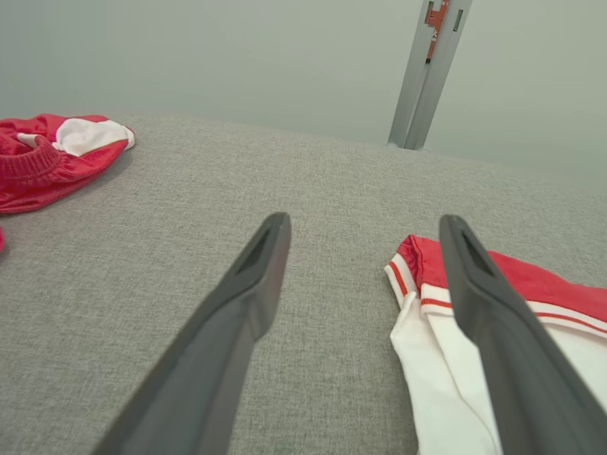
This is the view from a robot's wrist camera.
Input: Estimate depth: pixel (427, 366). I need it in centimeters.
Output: Roughly 18.1 cm
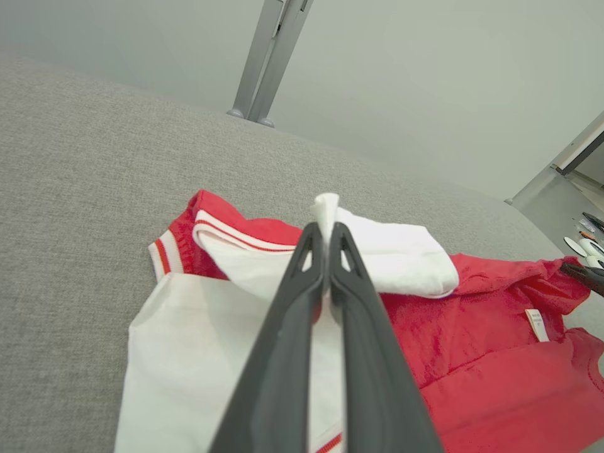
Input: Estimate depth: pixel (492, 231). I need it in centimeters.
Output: Roughly 44.5 cm
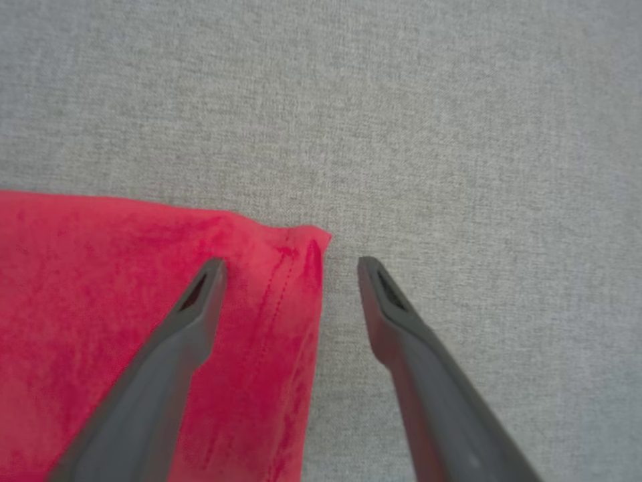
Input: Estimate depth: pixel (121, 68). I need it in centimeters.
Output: Roughly 11.3 cm
